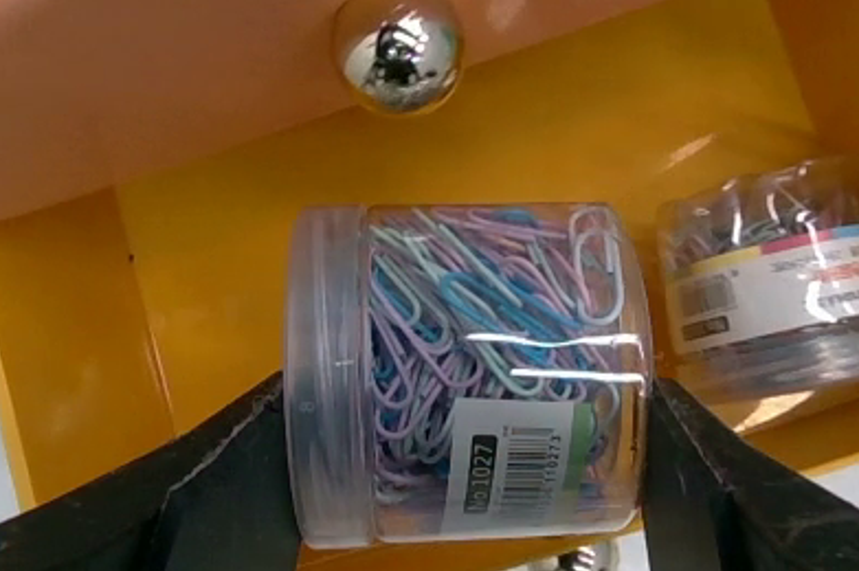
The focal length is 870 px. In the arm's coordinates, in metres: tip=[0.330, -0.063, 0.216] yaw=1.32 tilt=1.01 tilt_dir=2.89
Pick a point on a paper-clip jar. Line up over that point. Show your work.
Paper-clip jar: at (469, 343)
Spot straight below the gripper: (477, 395)
Error right in the picture ≈ 0.000 m
Error up in the picture ≈ 0.007 m
Picture right, in the arm's axes = (cos(yaw), sin(yaw)) = (cos(1.32), sin(1.32)) = (0.248, 0.969)
Picture up, in the arm's axes = (-sin(yaw), cos(yaw)) = (-0.969, 0.248)
Move = error right * picture right + error up * picture up = 0.000 * (0.248, 0.969) + 0.007 * (-0.969, 0.248) = (-0.007, 0.002) m
Goal = tip + move = (0.330, -0.063) + (-0.007, 0.002) = (0.323, -0.061) m
Length of the move = sqrt((-0.007)^2 + 0.002^2) = 0.007 m
Lined up to begin with (within 0.02 m)? 0.007 < 0.02, so yes
